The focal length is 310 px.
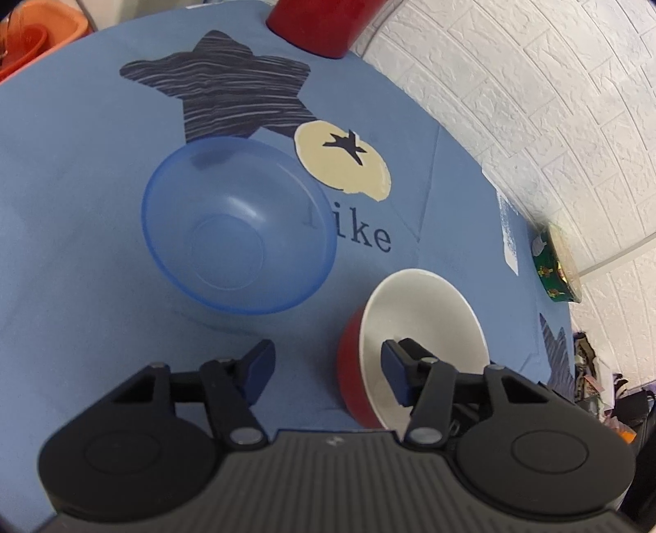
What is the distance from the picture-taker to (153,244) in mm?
111

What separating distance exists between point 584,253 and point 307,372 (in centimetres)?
67.5

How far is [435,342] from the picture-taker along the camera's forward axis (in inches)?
7.92

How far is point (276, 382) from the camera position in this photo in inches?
6.32

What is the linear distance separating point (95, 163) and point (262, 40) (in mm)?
276

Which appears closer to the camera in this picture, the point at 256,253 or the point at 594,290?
the point at 256,253

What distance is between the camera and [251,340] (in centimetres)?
16.3

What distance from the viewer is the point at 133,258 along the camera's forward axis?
0.141 meters

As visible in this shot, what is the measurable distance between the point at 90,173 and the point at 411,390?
0.701 ft

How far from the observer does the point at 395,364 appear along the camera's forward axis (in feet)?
0.393

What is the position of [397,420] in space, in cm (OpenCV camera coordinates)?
(3.7, 9.3, 17.4)

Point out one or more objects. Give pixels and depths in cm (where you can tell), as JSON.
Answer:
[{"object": "blue tablecloth", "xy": [82, 204], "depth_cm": 13.0}, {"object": "clear blue bowl", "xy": [240, 226]}, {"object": "red bowl", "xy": [426, 311], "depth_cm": 19.8}]

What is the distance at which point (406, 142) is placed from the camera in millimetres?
357

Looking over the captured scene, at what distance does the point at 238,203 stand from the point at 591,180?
59.9 centimetres

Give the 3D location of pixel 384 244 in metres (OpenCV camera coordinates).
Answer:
(0.038, -0.023, 0.253)

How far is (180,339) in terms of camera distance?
14.1cm

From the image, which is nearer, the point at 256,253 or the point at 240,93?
the point at 256,253

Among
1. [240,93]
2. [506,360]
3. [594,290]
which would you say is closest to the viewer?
[240,93]
